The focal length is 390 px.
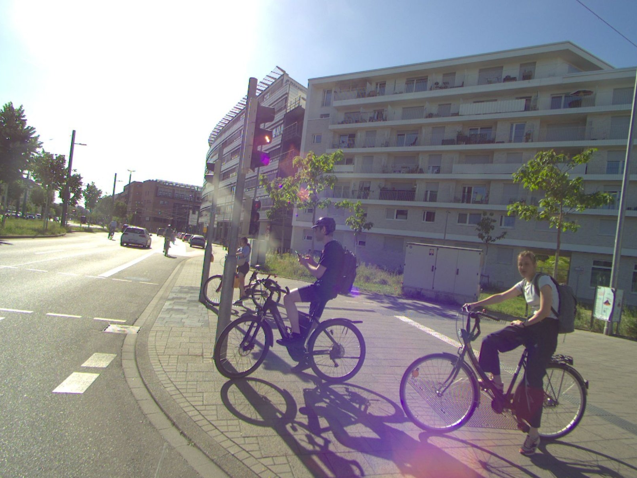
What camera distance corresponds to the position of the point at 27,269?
34.5 ft

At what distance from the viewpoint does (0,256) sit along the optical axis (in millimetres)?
12261

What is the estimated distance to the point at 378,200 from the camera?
140 feet

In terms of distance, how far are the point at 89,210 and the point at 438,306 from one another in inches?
2074

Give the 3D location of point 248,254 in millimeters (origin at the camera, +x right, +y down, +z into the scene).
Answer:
(-1587, 349, 8913)

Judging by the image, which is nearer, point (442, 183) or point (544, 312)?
point (544, 312)

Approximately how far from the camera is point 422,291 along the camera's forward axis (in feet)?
45.6

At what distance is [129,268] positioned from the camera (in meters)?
14.3

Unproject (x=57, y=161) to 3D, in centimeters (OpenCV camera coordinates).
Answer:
(-2097, -596, 3136)

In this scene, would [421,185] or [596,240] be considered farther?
[421,185]

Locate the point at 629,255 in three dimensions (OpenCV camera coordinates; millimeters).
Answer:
(24756, 1298, 31683)

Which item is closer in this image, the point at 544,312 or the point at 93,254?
the point at 544,312

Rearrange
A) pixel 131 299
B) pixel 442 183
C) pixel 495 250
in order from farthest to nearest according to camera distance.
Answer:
pixel 442 183
pixel 495 250
pixel 131 299

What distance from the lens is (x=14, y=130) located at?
2053 centimetres

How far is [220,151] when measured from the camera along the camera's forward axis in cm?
908

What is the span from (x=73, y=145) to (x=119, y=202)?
1452 inches

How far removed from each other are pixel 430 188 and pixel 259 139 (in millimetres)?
37994

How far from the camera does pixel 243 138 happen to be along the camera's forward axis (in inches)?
196

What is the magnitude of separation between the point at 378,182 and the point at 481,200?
10796 millimetres

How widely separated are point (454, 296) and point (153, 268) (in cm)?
1133

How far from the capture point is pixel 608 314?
10894mm

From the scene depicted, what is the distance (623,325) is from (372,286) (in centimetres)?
825

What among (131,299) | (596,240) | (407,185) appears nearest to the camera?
(131,299)
